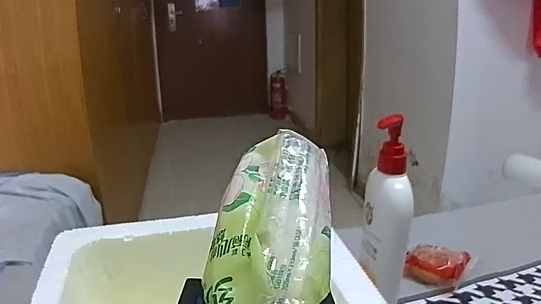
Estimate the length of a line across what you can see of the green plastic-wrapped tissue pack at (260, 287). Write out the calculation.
Physical size ≈ 3.4 cm
Edge pixels: (202, 284), (330, 292)
Size in pixels = √((330 - 202)² + (292 - 284)²) = 128 px
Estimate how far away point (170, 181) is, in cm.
256.9
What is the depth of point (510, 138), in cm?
140.8
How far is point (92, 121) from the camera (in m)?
1.33
